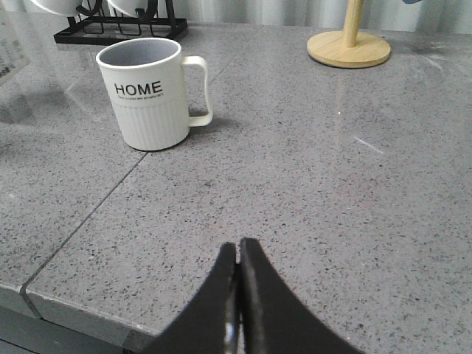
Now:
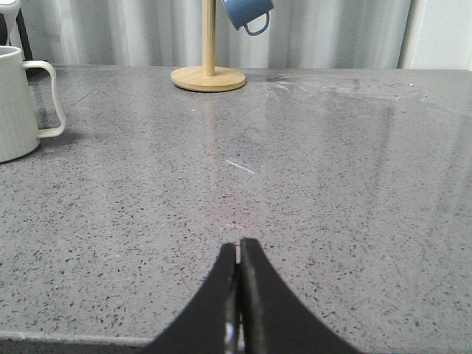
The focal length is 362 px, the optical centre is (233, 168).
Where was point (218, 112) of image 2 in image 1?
[358, 100]
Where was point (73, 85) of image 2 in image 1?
[211, 52]
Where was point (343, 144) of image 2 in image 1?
out of view
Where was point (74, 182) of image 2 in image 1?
[222, 181]
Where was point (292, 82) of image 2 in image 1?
[447, 56]
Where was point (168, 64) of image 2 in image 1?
[302, 20]
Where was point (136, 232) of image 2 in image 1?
[279, 252]
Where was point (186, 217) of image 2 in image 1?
[326, 242]
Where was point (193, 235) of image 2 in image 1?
[334, 266]
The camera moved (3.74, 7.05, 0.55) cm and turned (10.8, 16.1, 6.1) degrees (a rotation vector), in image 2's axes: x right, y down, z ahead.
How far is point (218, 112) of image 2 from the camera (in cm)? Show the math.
Match in image 1: (358, 100)
Lens distortion: small
With the camera's turn undone = (358, 100) rotated by (-10.8, -16.1, -6.1) degrees = (247, 164)
Shift in y = 164 - 112 = 52 px
Pixels from centre = 164 - 168 = -4 px
Depth = (focal length * move down - pixels from centre * move ahead) / shift = (362 * 7.05 - (-4) * 0.55) / 52 = (2552.1 - (-2.2)) / 52 = 2554.3 / 52 = 49.1 cm
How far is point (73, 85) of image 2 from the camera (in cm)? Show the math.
Match in image 1: (211, 52)
Lens distortion: small
With the camera's turn undone = (211, 52) rotated by (-10.8, -16.1, -6.1) degrees = (98, 128)
Shift in y = 128 - 85 = 43 px
Pixels from centre = 128 - 168 = -40 px
Depth = (focal length * move down - pixels from centre * move ahead) / shift = (362 * 7.05 - (-40) * 0.55) / 43 = (2552.1 - (-22)) / 43 = 2574.1 / 43 = 59.9 cm
